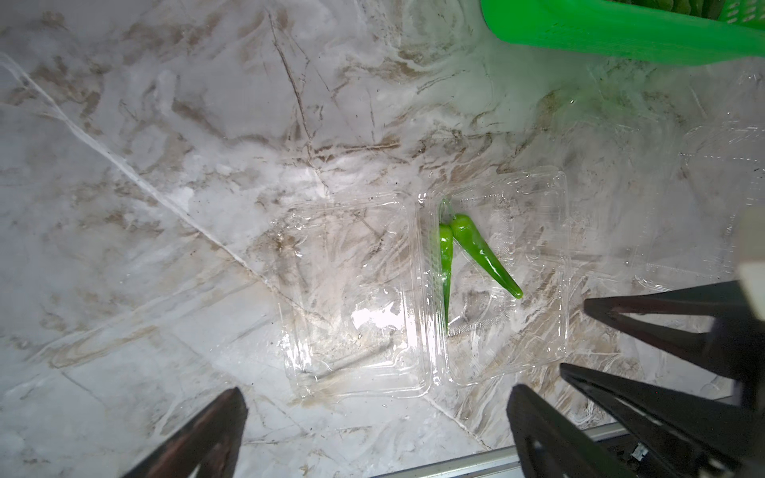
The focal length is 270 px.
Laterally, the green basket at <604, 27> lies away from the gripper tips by 16.0cm right.
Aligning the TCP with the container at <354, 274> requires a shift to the left.
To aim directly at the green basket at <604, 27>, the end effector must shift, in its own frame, up.
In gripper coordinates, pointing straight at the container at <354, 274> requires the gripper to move down.
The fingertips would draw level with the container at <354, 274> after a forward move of 15.4cm.
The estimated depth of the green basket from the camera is 19.1cm.
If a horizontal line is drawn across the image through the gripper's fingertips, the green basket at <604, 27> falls above it.
